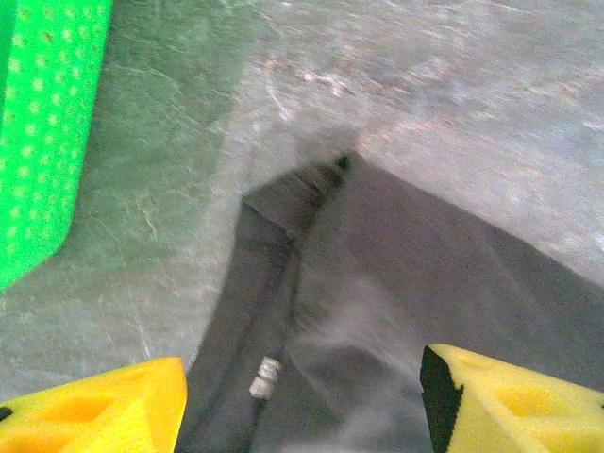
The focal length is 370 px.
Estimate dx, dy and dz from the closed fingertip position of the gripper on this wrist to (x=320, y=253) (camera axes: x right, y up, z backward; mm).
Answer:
(10, 22, -85)

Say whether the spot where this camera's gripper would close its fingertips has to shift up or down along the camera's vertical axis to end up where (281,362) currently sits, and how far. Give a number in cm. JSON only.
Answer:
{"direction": "down", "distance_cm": 3.6}

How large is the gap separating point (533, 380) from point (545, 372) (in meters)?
0.140

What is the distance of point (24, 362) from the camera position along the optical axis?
0.204 metres

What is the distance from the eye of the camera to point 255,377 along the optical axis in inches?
7.67

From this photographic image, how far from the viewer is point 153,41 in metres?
0.167

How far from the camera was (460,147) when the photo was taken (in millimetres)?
165

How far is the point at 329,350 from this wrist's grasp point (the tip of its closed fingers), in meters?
0.090

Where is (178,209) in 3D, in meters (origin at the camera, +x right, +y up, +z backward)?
(-0.058, 0.009, -0.181)

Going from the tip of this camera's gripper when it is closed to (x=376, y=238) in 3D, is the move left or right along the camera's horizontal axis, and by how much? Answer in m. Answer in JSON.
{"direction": "right", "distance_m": 0.036}

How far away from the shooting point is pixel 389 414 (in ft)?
0.609

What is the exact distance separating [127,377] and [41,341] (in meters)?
0.165

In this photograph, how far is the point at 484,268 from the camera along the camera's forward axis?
0.175m

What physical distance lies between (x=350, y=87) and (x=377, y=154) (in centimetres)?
3.2

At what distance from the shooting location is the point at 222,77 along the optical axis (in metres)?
0.167

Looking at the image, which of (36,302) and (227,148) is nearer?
(227,148)

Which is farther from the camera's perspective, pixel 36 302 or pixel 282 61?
pixel 36 302

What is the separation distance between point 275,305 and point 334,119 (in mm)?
94

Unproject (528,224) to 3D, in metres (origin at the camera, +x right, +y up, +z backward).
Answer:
(0.106, 0.002, -0.169)

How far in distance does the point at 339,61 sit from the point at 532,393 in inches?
5.58

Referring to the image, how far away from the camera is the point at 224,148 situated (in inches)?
6.83

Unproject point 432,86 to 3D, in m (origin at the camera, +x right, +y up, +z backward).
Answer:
(0.059, 0.062, -0.161)

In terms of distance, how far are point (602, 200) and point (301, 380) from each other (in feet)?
0.538

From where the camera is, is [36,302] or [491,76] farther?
[36,302]

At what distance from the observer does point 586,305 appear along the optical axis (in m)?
0.174
